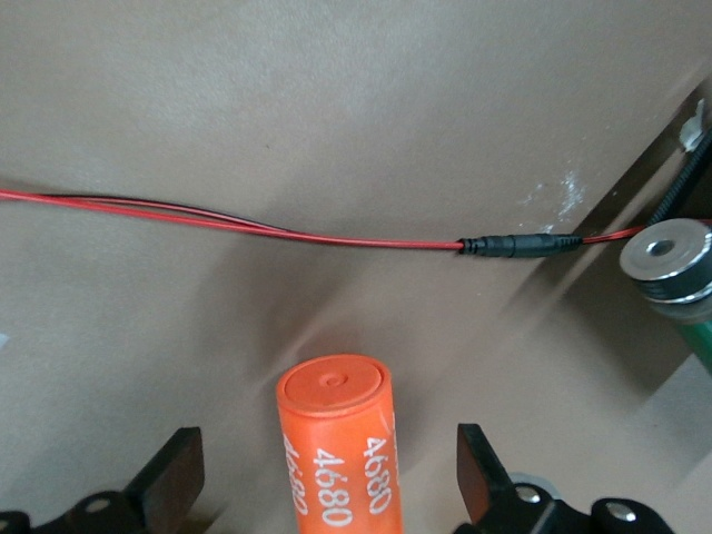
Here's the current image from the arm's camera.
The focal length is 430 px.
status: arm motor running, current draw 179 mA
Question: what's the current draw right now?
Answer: 179 mA

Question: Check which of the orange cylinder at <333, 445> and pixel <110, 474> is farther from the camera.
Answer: pixel <110, 474>

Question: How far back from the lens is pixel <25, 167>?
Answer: 0.149 m

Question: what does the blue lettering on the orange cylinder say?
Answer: the lettering is actually white, and it says 4680.

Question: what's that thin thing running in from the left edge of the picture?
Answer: it's a red and black cable.

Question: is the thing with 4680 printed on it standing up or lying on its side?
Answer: it's standing upright.

